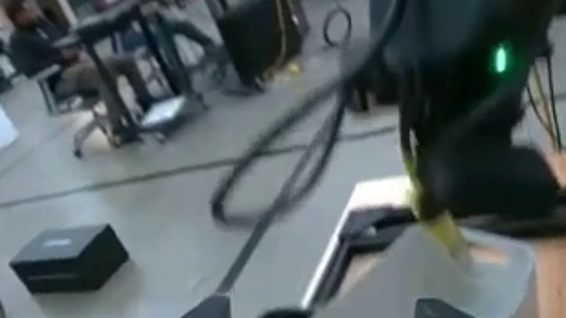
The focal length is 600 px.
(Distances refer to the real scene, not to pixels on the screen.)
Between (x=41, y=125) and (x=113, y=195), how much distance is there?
2.365 meters

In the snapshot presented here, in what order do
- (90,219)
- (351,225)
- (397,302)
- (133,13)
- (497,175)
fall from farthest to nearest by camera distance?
(133,13) > (90,219) > (351,225) > (397,302) > (497,175)

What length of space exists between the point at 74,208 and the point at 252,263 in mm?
1780

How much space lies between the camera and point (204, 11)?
4.849m

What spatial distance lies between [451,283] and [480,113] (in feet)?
1.052

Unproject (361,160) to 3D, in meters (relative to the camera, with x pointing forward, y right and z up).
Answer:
(2.915, 0.376, -0.014)

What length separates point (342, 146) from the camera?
314.9cm

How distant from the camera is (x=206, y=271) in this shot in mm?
2534

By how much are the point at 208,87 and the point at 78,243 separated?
93.07 inches

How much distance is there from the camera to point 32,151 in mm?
5224

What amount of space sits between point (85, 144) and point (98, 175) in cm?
81.8

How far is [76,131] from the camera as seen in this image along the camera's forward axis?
5.167 m

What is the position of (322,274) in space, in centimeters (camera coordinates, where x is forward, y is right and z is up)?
(70.3, 4.7, -13.9)

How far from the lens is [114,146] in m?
4.610

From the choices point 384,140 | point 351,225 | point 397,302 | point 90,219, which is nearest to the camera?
point 397,302

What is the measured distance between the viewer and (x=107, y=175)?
4.110 meters

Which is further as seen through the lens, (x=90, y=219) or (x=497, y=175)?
(x=90, y=219)

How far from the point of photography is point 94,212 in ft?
11.874

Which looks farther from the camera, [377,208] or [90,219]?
[90,219]

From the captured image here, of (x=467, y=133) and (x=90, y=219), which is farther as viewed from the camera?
(x=90, y=219)

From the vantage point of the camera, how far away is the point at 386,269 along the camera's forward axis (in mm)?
581

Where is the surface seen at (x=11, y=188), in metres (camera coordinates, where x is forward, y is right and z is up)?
(4.594, -2.125, -0.232)

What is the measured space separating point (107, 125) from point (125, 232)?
1.477 meters
